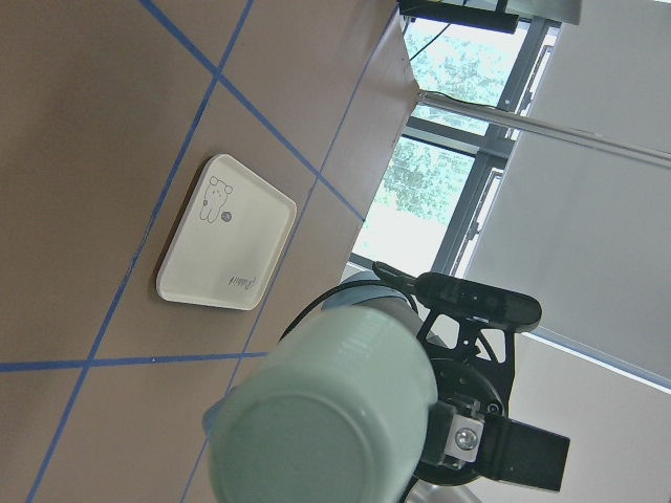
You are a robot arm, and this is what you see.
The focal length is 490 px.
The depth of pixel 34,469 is 23.2 inches.
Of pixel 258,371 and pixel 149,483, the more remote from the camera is pixel 149,483.
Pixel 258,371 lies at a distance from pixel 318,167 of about 32.4 inches.
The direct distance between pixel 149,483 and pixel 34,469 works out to 11.4 inches.
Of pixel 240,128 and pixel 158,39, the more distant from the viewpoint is pixel 240,128.
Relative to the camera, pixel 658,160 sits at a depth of 45.8 inches.
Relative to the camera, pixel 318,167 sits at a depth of 38.6 inches.
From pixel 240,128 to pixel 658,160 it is 40.2 inches.
